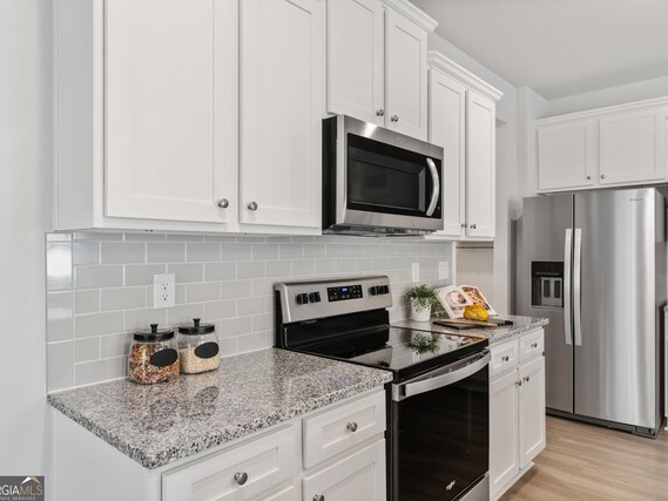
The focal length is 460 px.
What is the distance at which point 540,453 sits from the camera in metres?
3.01

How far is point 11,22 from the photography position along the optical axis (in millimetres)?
1344

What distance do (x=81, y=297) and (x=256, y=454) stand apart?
735mm

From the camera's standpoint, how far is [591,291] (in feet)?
11.3

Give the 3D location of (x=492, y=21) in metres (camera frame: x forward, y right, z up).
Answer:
(2.96, 1.02, 1.47)

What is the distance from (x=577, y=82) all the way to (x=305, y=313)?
3553 millimetres

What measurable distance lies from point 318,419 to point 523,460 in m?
1.72

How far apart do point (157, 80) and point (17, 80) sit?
428mm

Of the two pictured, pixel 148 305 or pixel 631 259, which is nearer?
pixel 148 305

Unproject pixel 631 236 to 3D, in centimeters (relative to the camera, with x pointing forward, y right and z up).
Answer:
(328, 213, 10)

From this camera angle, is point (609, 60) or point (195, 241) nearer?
point (195, 241)

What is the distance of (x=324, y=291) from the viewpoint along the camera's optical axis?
2101 millimetres

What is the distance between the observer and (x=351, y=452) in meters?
1.44

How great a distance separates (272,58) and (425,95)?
3.39 feet

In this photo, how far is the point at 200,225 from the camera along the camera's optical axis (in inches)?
54.9

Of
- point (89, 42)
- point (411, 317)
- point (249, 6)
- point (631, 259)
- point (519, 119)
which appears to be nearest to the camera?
point (89, 42)

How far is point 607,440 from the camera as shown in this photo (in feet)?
10.6

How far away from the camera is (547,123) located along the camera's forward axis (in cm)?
417

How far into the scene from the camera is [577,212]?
3503 mm

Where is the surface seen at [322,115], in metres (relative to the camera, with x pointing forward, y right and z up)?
(1.79, -0.04, 0.52)

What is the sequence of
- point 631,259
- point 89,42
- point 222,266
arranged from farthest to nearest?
point 631,259, point 222,266, point 89,42

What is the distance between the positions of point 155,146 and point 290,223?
1.76 ft

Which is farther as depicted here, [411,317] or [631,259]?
[631,259]
